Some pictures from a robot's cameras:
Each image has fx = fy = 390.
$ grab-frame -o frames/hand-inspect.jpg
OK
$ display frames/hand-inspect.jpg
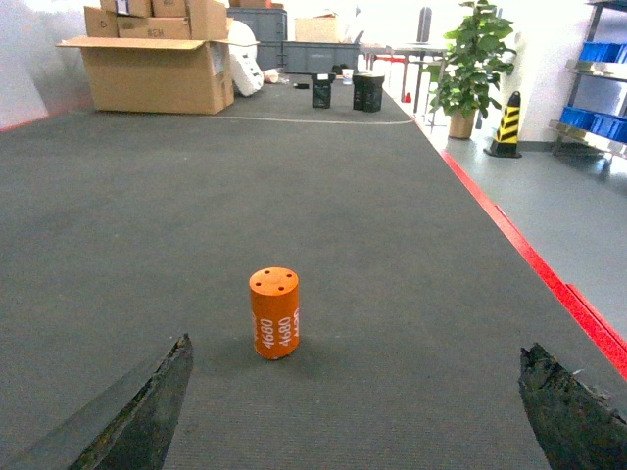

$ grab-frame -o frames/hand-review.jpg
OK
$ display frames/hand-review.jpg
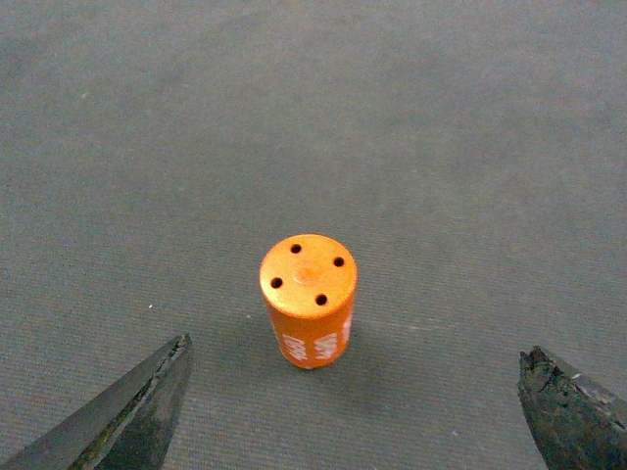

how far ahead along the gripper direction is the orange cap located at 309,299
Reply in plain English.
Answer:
In the gripper's forward direction, the gap from the tips to the orange cap located at 309,299 measures 62 mm.
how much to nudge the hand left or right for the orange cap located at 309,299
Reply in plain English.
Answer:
The lateral offset of the orange cap located at 309,299 from the gripper fingertips is 14 mm left.
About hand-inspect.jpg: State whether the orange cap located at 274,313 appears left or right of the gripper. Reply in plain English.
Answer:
Horizontally, the orange cap located at 274,313 is offset from the gripper to the left.
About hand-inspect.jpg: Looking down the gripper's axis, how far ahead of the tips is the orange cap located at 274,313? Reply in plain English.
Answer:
The along-axis distance from the fingertips to the orange cap located at 274,313 works out to 196 mm.
